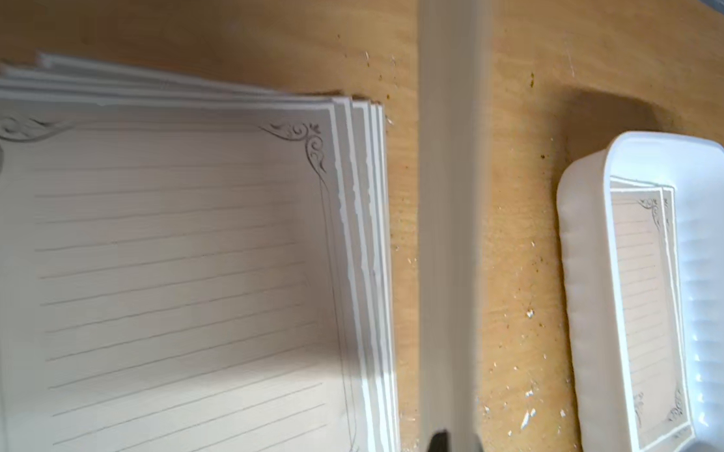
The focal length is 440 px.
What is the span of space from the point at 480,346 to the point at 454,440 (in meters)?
0.26

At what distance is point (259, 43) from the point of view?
0.29 metres

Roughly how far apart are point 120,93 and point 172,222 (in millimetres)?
68

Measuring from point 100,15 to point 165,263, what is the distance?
12.7 centimetres

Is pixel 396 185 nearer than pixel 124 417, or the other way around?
pixel 124 417

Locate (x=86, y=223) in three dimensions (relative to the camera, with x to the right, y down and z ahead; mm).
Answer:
(-131, -2, 245)

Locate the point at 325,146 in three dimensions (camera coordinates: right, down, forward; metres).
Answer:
(-0.021, -0.050, 0.297)

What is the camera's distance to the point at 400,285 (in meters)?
0.31

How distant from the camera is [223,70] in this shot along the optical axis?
27.7 cm

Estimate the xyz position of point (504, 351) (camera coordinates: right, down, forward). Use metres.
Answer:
(0.118, 0.096, 0.346)

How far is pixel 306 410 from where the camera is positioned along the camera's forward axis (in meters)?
0.28

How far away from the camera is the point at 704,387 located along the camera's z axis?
1.448ft

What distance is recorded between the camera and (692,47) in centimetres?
52.5

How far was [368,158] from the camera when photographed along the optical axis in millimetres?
309

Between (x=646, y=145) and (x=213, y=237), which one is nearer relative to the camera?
(x=213, y=237)

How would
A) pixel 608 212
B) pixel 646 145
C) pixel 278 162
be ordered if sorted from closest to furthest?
pixel 278 162
pixel 608 212
pixel 646 145

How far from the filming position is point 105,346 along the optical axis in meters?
0.24

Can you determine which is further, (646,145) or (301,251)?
(646,145)

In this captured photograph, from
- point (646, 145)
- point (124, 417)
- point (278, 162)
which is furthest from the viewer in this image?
point (646, 145)

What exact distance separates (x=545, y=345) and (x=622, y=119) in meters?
0.26

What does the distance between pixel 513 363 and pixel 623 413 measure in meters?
0.09

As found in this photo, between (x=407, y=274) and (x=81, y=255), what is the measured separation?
18.4 centimetres

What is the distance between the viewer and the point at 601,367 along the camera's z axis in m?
0.33
